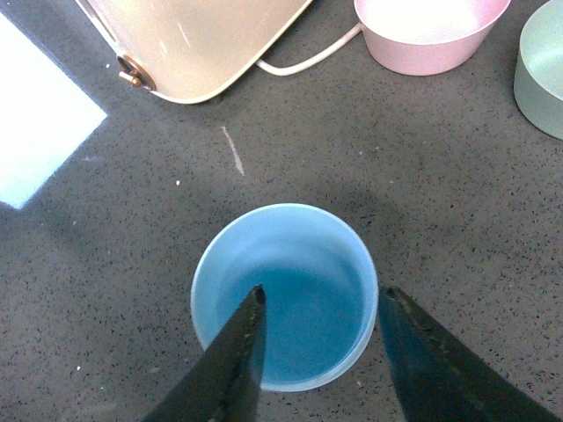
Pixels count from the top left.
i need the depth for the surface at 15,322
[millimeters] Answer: 278
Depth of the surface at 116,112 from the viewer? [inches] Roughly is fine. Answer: 14
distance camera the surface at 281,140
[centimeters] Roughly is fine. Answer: 30
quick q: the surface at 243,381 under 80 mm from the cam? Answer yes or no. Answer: Yes
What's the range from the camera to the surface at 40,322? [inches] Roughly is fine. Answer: 11
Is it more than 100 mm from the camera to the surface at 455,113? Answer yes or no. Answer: Yes
